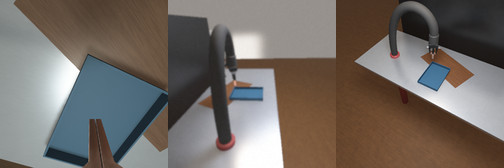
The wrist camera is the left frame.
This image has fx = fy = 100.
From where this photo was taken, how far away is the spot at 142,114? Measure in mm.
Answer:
225mm
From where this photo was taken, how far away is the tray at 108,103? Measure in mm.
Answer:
216mm
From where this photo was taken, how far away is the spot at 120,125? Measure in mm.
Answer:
236mm
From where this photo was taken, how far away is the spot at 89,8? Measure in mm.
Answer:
160mm
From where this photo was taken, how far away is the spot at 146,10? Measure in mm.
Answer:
161mm
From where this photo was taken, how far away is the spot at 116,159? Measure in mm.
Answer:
256mm
